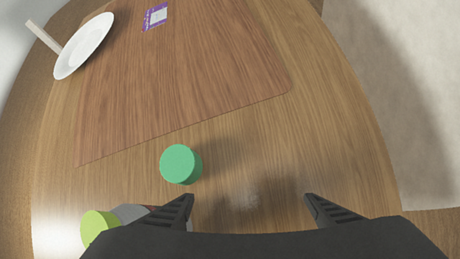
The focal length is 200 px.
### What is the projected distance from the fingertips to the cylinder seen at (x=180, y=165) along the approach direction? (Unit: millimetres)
88 millimetres

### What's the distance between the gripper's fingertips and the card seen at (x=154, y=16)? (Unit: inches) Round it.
15 inches

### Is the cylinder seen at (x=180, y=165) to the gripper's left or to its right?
left

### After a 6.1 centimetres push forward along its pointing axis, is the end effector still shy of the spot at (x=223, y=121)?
yes

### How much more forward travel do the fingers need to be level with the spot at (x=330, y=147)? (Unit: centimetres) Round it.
9 centimetres

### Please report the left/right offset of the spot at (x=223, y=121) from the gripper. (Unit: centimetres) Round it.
left by 2 centimetres

